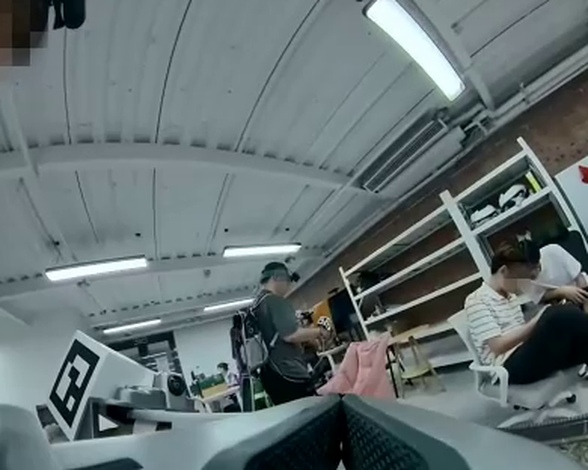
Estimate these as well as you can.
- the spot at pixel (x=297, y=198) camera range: 317 cm.
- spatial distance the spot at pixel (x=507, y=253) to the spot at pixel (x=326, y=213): 289 cm.
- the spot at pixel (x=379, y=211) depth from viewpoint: 358 cm.
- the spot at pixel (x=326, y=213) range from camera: 367 cm.
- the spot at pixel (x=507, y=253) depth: 86 cm.
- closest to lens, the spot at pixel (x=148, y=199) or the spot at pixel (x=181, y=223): The spot at pixel (x=148, y=199).
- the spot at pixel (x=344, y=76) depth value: 180 cm.
